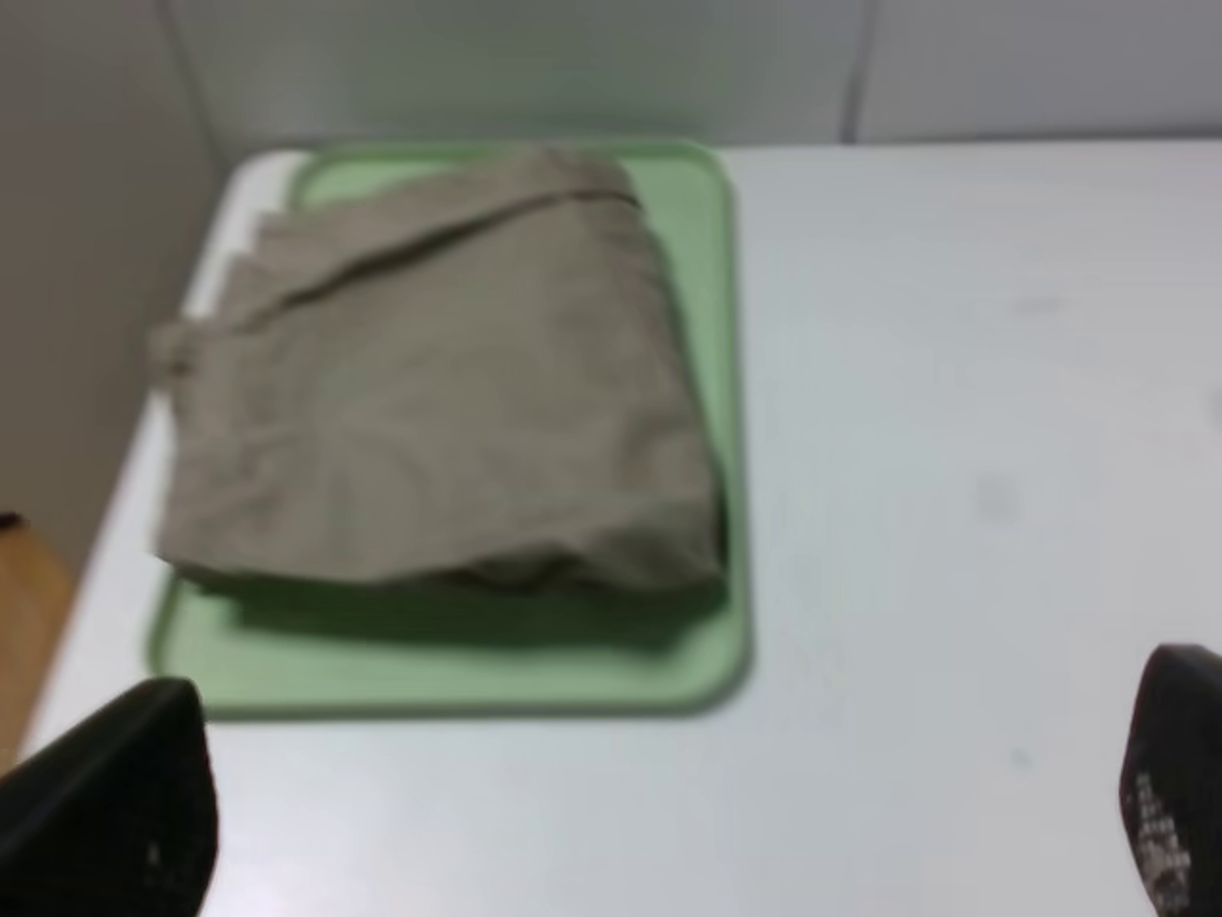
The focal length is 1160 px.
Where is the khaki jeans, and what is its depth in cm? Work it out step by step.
Pixel: (430, 383)
Endpoints: (158, 384), (687, 364)
Span in pixels = √((687 − 158)² + (384 − 364)²) = 529 px
Physical span ≈ 25.8 cm
Distance from the camera = focal length × physical span ÷ span in pixels = 1160 × 25.8 ÷ 529 = 56.6 cm
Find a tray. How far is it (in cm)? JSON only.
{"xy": [707, 660], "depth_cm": 50.2}
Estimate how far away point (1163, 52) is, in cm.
65.7
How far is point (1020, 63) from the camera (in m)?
0.67
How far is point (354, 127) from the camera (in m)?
0.74
